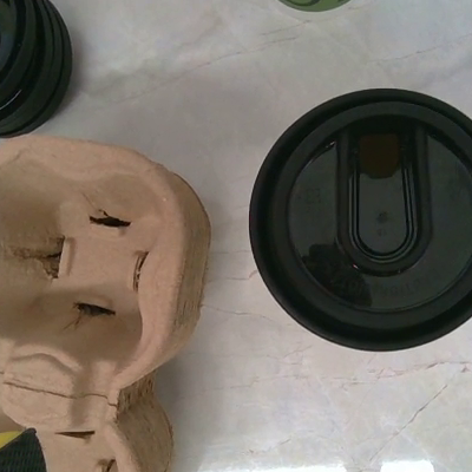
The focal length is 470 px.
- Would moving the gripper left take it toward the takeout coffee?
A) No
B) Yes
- A
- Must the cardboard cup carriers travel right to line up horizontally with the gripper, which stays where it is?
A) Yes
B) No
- A
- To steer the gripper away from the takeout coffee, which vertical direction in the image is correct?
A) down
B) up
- A
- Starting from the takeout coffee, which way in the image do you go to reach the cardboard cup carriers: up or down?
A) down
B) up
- A
